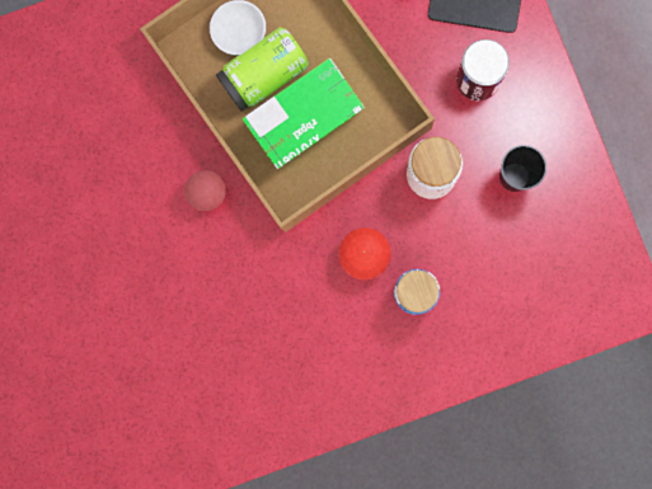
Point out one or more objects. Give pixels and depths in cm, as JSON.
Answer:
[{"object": "can", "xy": [482, 70], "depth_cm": 137.3}, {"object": "bowl", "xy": [237, 27], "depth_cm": 150.9}, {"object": "jar", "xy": [262, 69], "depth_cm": 142.3}, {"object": "box", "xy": [303, 113], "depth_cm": 141.6}]

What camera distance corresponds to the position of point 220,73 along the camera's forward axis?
4.729 ft

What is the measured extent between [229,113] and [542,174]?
20.76 inches

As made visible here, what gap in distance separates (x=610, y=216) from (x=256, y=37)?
664 millimetres

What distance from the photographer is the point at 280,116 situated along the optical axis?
141.5cm

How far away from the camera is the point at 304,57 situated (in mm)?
1439

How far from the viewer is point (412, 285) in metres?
1.366

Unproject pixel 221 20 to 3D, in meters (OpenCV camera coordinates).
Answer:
(-0.176, -0.378, 1.503)

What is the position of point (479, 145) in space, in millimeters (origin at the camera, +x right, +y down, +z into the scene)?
(257, -165, 1474)

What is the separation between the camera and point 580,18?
71.38 inches

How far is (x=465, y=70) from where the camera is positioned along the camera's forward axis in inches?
54.18

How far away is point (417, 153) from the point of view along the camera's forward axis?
134.8 centimetres

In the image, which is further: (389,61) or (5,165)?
(5,165)

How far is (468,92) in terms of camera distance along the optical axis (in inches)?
56.83

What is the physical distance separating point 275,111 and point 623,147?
32.40 inches

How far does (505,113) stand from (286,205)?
15.61 inches
